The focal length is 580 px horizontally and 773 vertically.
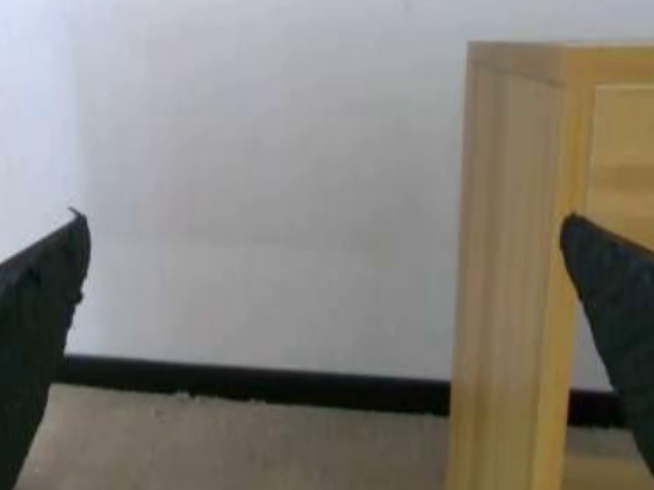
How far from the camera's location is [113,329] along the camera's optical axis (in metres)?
1.089

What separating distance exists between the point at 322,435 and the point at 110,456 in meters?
0.357

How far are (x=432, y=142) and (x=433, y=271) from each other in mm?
164

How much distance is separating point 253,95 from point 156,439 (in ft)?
1.539

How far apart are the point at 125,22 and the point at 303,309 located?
48.5 centimetres

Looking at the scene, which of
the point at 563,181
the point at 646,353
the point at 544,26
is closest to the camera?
the point at 646,353

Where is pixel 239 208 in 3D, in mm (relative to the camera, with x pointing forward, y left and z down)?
(1015, 157, -49)

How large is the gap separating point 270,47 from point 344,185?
212mm

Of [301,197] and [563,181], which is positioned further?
[301,197]

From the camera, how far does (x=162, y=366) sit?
1089 mm

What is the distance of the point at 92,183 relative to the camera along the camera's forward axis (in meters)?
1.034

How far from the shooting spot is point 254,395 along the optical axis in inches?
42.28

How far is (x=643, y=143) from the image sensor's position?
0.330m

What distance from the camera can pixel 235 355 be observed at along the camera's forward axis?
3.506ft

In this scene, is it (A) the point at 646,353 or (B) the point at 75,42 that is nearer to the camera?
(A) the point at 646,353

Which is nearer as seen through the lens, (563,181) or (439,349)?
(563,181)

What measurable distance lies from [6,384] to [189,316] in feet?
3.283

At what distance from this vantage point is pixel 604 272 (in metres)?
0.114

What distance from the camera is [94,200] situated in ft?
3.413

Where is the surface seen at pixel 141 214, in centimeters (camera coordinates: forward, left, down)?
(103.6, 34.0, -4.3)

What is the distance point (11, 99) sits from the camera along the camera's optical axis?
1.020 metres

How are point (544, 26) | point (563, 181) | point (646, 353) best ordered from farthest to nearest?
1. point (544, 26)
2. point (563, 181)
3. point (646, 353)

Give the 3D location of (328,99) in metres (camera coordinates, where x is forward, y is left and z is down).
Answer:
(0.962, 0.000, -0.181)
